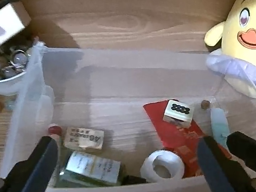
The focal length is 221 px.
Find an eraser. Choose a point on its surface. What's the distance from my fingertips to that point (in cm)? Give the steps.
Where the fingertips would meet: pixel (127, 138), depth ≈ 13.1 cm
Eraser: pixel (83, 139), depth ≈ 22.2 cm
Forward = object depth − fingertip depth = 22.2 − 13.1 = 9.1 cm
Right of the fingertips ≈ -4.6 cm
Down from the fingertips ≈ 2.5 cm
Straight-line distance = √(forward² + right² + down²) = √(9.1² + (-4.6)² + 2.5²) = 10.5 cm
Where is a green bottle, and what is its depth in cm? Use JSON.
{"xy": [92, 169], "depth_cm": 16.8}
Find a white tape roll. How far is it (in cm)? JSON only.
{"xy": [162, 166], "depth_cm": 20.8}
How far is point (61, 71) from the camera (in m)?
0.252
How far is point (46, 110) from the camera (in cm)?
24.6
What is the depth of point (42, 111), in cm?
23.9
